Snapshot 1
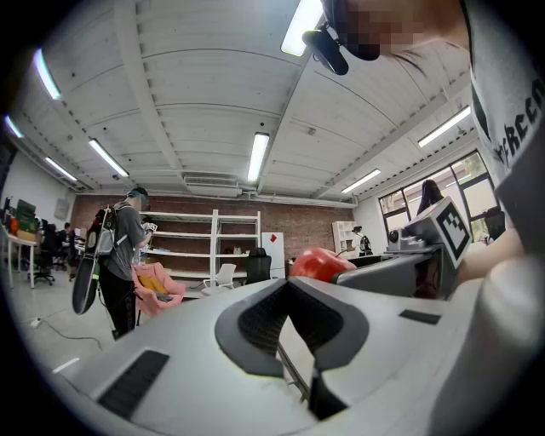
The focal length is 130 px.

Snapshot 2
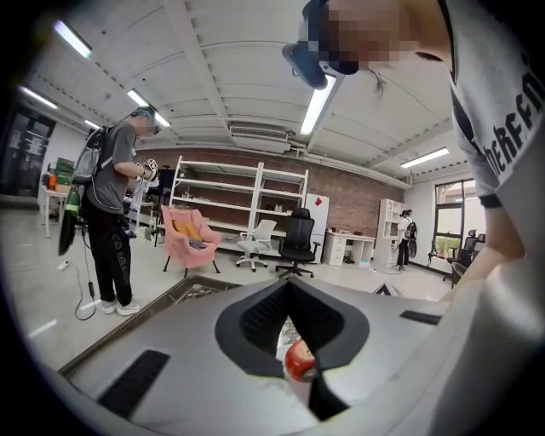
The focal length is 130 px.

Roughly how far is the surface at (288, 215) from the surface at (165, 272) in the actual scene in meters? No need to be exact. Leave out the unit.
1.9
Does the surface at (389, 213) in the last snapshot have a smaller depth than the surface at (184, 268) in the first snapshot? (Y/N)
N
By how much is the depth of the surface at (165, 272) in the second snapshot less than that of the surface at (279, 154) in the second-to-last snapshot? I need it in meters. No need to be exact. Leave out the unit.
1.1
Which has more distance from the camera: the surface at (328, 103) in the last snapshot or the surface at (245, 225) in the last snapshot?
surface at (245, 225) in the last snapshot
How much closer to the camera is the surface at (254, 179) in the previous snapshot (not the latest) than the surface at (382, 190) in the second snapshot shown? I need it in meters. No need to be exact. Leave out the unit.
0.8
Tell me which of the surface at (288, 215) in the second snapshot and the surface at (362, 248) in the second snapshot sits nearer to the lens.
surface at (288, 215) in the second snapshot
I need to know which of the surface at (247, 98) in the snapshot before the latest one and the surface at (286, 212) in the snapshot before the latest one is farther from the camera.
surface at (286, 212) in the snapshot before the latest one
